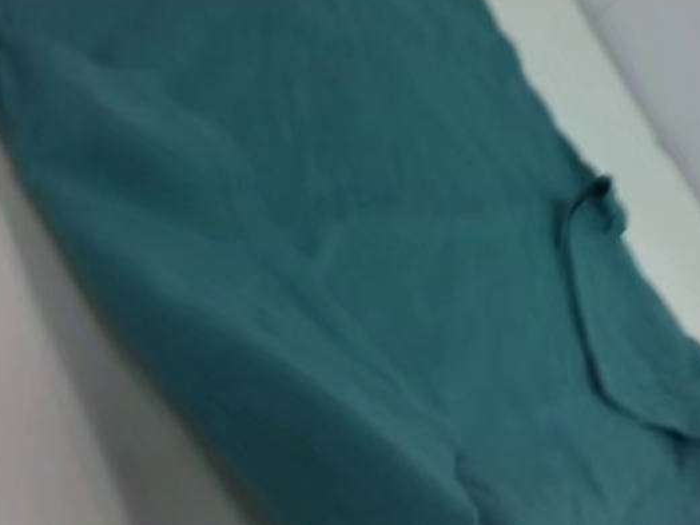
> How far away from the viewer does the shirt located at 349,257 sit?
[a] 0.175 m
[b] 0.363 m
[b] 0.363 m
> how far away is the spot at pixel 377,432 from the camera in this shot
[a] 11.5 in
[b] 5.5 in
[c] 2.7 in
[a] 11.5 in
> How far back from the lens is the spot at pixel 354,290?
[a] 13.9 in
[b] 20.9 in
[a] 13.9 in
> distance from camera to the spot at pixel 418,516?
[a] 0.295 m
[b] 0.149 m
[a] 0.295 m
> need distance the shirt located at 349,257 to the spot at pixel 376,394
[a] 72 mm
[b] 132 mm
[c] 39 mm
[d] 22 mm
[a] 72 mm
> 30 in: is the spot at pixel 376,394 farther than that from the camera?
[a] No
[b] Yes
[a] No
